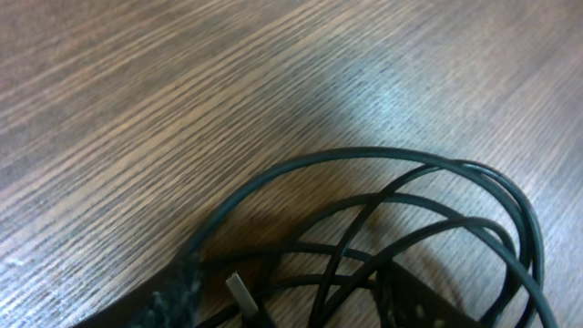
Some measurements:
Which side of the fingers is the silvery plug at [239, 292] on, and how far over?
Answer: 0.017m left
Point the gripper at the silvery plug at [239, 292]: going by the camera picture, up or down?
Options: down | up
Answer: down
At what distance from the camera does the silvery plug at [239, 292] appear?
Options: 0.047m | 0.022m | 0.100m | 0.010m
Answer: 0.100m
